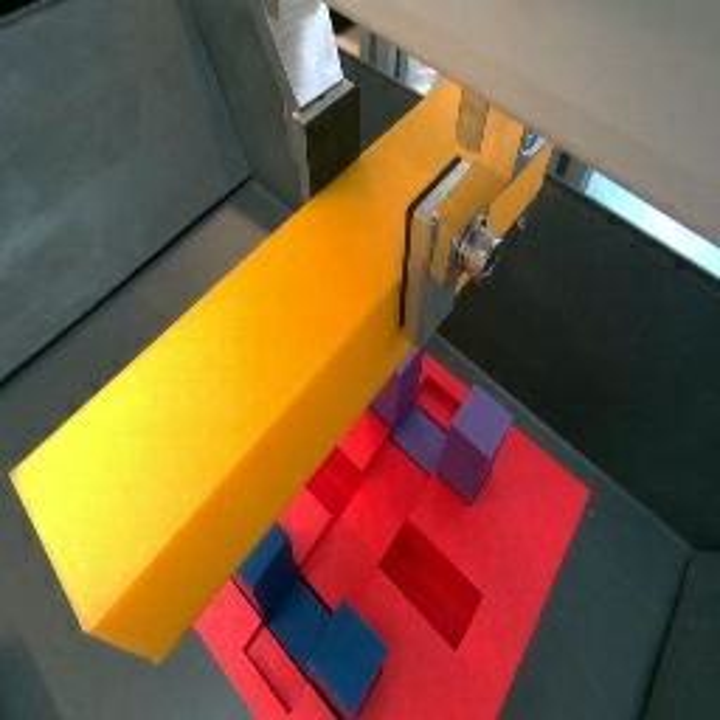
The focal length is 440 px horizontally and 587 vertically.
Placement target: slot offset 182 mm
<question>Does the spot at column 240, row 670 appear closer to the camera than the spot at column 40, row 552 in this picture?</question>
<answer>Yes.</answer>
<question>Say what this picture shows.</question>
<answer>A gripper holds a long yellow block above a red board with blue and purple pieces in a grey bin.</answer>
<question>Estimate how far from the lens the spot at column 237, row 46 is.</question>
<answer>About 0.453 m.</answer>
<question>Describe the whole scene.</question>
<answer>A metal gripper is holding a long yellow block inside a dark grey bin. Below it lies a red board with rectangular recesses, with blue and purple U-shaped pieces set into it. Part of a pale grey surface covers the upper right corner of the view.</answer>
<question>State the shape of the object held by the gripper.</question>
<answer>It is a long rectangular block.</answer>
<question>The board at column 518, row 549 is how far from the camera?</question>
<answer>About 0.298 m.</answer>
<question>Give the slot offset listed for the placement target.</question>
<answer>The slot offset is 182 mm.</answer>
